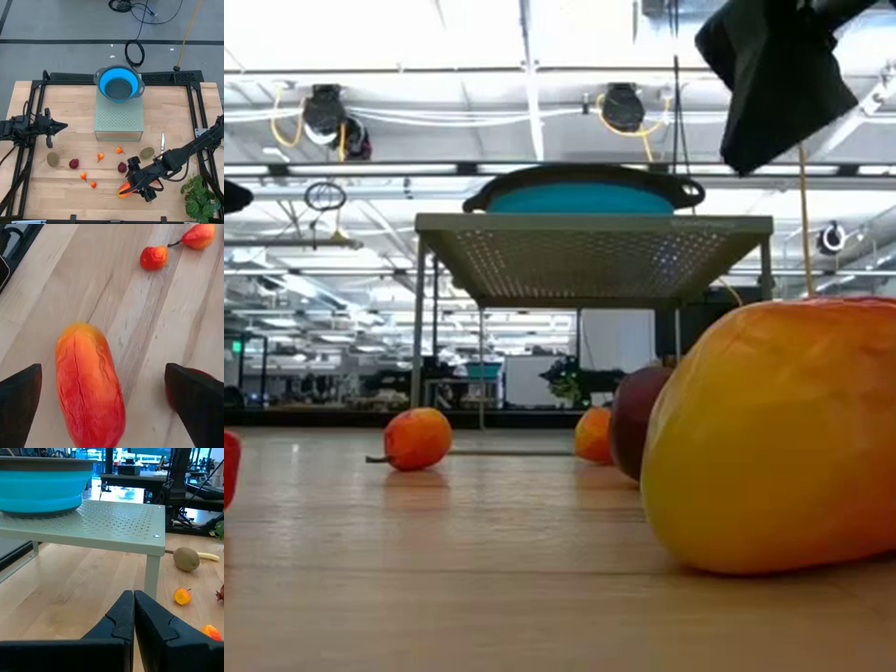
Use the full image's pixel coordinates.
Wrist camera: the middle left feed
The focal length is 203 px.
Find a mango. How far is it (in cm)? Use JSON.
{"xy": [89, 386], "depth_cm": 16.0}
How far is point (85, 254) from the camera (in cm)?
26.1
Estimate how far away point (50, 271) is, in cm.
25.5
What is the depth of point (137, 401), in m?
0.207
